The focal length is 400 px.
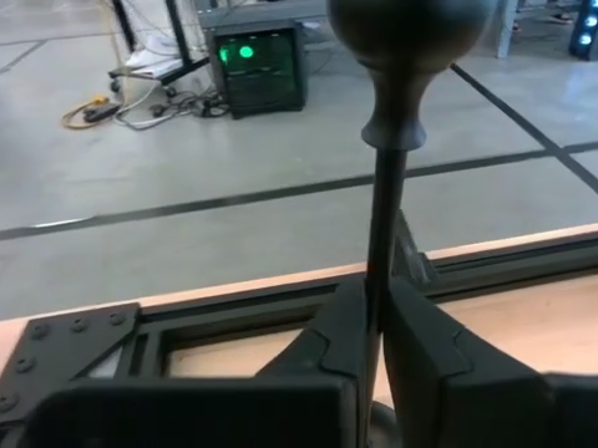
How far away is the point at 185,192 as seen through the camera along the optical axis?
191.8 cm

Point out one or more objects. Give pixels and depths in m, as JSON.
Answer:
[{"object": "black candle stick holder", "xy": [385, 187], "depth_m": 0.085}]

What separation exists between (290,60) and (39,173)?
146.5 cm

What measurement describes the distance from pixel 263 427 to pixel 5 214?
7.510ft

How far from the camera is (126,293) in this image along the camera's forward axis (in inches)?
57.43

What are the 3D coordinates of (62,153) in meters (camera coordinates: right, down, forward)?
(-1.277, -0.383, 2.322)

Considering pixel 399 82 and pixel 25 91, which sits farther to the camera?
pixel 25 91

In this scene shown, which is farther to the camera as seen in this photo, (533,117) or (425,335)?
(533,117)

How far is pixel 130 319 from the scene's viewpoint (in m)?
0.24

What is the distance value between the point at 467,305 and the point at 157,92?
2898mm

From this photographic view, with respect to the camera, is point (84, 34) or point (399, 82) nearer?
point (399, 82)

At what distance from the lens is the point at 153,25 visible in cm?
289.1

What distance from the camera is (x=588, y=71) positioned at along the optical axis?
8.570ft

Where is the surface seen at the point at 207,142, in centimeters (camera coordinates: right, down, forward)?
(-49.7, -44.9, 228.7)

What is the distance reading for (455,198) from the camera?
67.01 inches

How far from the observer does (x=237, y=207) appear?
1.79m

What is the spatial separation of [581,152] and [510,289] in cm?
209.4

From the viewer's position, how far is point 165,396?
36 millimetres
